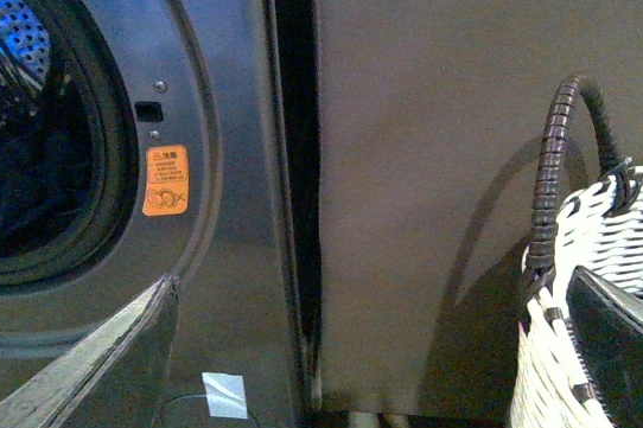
Right now, the woven basket at pixel column 625, row 243 is 32.5 centimetres from the gripper tips.
